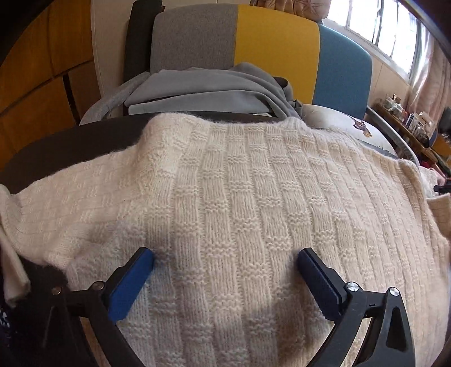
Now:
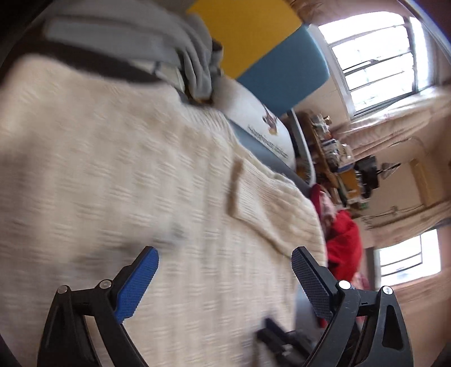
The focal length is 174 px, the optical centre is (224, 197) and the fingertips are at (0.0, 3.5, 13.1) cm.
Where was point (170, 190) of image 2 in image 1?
[346, 191]
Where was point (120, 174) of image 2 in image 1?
[309, 187]
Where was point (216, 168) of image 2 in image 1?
[362, 169]
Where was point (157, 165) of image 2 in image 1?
[328, 175]
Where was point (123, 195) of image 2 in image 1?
[319, 201]
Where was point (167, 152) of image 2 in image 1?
[328, 163]
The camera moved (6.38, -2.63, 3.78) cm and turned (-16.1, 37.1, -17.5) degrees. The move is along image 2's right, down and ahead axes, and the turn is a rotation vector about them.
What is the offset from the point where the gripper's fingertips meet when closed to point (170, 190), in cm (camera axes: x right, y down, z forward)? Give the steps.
In image 1: (346, 191)
Lens distortion: too large to triangulate
Estimated depth ≈ 14.7 cm
Right of the camera = (x - centre x) · depth / focal length = (170 - 224) · 14.7 / 174 = -4.6 cm
Down from the camera = (y - centre y) · depth / focal length = (190 - 197) · 14.7 / 174 = -0.6 cm
From the fingertips = (right, down, depth) - fingertips = (-4.6, -0.6, 14.7) - (0.0, 3.5, 13.1) = (-4.6, -4.1, 1.6) cm
Between the fingers? no
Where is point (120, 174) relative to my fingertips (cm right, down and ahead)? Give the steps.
In image 1: (309, 187)
Lens distortion: too large to triangulate
Estimated depth ≈ 11.6 cm
Right of the camera ≈ -8.0 cm
Down from the camera ≈ -1.7 cm
From the fingertips = (right, down, depth) - fingertips = (-8.0, -1.7, 11.6) - (0.0, 3.5, 13.1) = (-8.0, -5.2, -1.5) cm
Between the fingers? no
